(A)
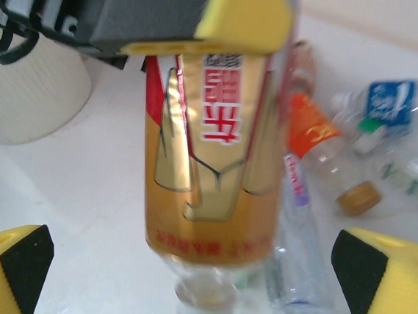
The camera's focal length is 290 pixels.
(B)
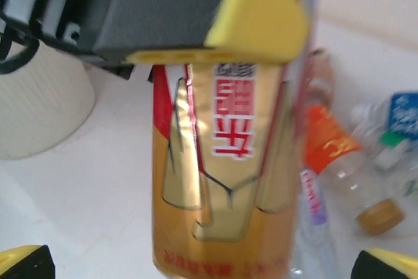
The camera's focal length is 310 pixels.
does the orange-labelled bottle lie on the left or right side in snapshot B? right
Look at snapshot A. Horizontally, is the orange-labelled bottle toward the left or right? right
